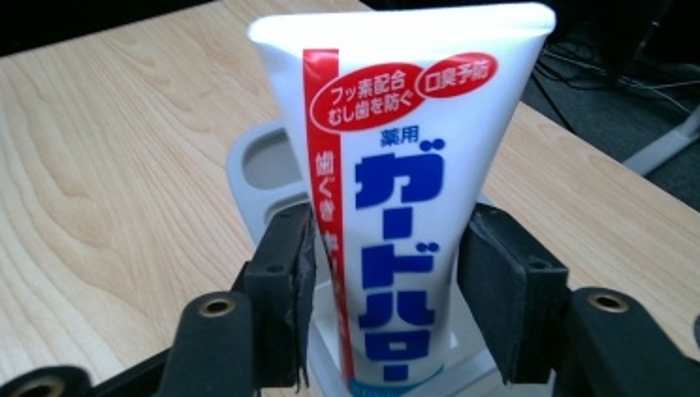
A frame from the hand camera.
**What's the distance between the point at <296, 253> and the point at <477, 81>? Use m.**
0.044

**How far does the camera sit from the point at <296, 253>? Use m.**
0.078

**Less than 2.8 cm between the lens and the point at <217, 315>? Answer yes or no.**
no

